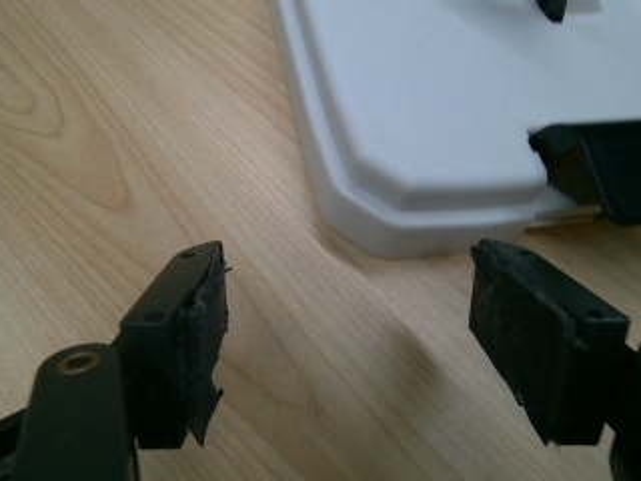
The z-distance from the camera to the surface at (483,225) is 127 mm.
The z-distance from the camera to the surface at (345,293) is 131 mm.
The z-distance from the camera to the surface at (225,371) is 116 mm.
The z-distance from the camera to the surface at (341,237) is 139 mm.
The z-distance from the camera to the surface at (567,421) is 71 mm.
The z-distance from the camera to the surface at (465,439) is 117 mm.
